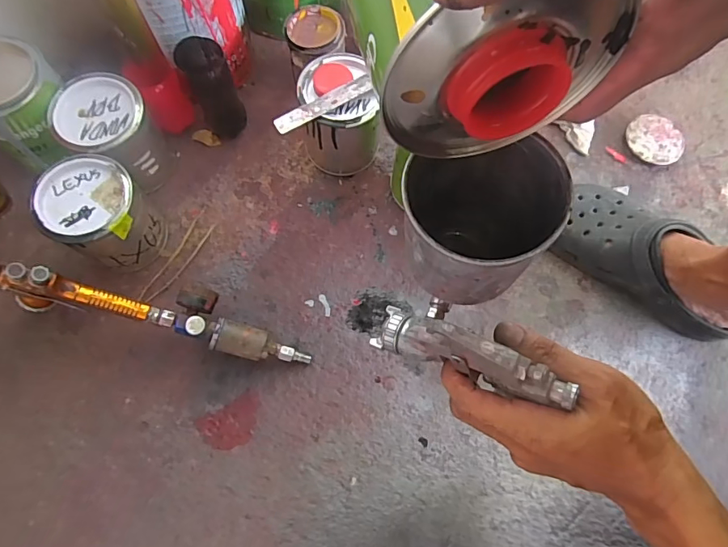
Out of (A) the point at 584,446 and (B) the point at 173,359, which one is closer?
(A) the point at 584,446

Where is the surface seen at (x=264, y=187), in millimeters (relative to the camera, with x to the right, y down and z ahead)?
(-134, -116, 613)

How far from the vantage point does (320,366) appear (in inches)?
21.37

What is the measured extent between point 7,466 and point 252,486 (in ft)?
0.918

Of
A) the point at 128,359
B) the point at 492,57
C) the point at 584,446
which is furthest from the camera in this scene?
the point at 128,359

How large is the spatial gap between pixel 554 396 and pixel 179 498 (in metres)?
0.425

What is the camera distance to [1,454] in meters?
0.518

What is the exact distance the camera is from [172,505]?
495 mm

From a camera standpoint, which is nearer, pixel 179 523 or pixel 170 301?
pixel 179 523

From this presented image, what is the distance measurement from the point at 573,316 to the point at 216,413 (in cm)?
44.5

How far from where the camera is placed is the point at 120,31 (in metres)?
0.552

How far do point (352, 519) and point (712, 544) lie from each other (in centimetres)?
33.7

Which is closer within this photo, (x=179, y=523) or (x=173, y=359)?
(x=179, y=523)

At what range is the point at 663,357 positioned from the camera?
1.823 feet

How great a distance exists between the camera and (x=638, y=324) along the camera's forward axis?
1.857 feet

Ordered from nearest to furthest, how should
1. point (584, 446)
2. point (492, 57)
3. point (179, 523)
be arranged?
point (492, 57)
point (584, 446)
point (179, 523)

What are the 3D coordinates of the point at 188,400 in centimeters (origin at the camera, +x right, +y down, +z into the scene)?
(-20.4, 14.7, 53.1)

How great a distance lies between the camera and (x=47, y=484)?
0.507 metres

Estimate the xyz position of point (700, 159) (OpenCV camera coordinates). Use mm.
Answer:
(468, -159, 635)

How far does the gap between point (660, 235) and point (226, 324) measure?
0.492 metres

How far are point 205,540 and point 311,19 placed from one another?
0.620 m

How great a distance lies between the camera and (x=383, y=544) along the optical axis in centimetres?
48.4

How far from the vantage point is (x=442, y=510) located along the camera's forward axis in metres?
0.494
